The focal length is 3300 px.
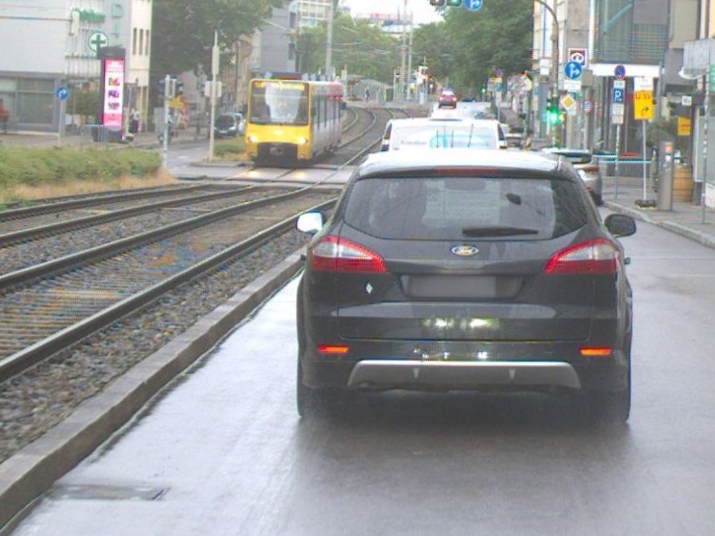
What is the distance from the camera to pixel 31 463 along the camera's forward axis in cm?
1455

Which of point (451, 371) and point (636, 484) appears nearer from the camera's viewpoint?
point (636, 484)

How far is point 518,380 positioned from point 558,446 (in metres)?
0.39

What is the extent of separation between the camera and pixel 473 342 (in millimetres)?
16580

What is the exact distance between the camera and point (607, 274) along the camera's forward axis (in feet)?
54.6

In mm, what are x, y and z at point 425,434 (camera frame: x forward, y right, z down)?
(16798, 350, 843)

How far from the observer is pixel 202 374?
68.5 ft

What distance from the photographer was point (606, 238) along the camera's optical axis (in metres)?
16.6

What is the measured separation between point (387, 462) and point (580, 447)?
1171 millimetres

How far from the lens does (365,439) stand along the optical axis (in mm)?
16583

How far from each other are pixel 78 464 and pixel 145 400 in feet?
10.2

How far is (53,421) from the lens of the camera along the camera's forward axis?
55.6 ft

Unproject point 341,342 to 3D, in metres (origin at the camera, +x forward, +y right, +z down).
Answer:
(16.72, -0.08, 0.37)

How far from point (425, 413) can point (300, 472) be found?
1.68 m

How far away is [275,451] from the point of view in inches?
654

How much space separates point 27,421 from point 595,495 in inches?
155

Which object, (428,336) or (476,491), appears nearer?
(476,491)

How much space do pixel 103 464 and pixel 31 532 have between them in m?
2.31

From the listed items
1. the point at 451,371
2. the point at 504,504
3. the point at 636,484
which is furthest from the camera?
the point at 451,371

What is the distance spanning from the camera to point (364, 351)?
16.7 meters

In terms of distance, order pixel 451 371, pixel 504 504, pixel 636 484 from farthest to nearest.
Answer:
pixel 451 371
pixel 636 484
pixel 504 504

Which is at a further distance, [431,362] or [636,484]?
[431,362]

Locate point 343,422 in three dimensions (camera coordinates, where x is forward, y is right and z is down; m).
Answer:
(17.16, -0.07, 0.80)
